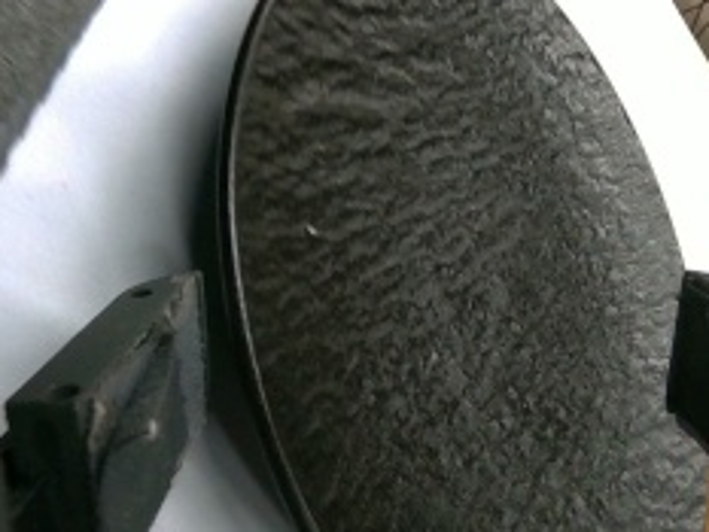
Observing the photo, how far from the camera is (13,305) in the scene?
3.99 inches

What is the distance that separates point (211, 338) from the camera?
0.107m

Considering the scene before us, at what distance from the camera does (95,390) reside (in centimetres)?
6.3

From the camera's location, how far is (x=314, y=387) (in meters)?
0.117

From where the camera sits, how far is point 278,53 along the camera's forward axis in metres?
0.123

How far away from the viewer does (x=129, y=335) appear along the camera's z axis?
0.074 m

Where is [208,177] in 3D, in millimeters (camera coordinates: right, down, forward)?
(-29, -18, 133)

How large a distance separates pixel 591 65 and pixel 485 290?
0.107 meters

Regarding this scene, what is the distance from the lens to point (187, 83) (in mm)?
135

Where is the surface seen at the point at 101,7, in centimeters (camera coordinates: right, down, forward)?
(-4.7, -4.8, 12.5)

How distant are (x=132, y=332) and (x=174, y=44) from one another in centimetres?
8.1

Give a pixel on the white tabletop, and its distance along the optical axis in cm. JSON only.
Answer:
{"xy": [123, 205], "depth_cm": 11.9}

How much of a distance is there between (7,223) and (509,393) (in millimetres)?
118

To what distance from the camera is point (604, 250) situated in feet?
0.716

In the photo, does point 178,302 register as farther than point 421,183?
No

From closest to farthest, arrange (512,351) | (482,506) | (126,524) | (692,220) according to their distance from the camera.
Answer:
1. (126,524)
2. (482,506)
3. (512,351)
4. (692,220)

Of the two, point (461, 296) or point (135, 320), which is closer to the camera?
point (135, 320)
